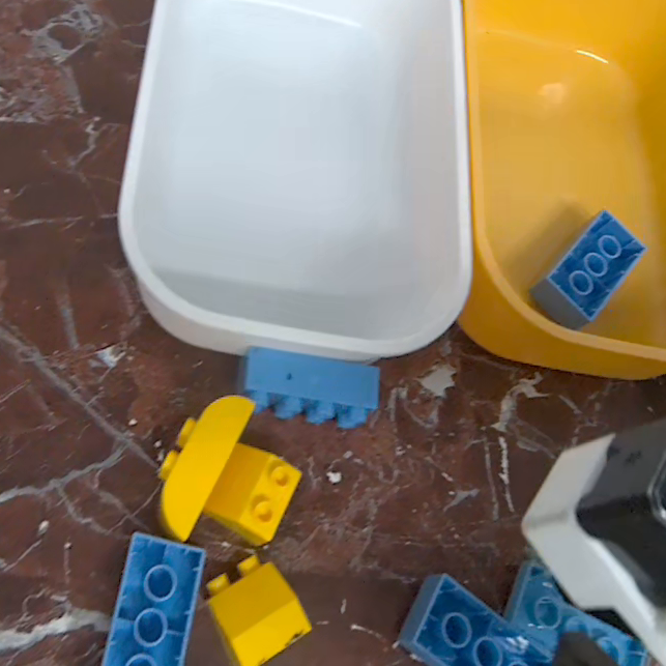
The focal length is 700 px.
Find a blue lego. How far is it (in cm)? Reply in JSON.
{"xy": [312, 385], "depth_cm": 32.6}
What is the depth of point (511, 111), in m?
0.445
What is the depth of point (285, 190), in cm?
39.6
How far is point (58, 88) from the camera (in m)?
0.397
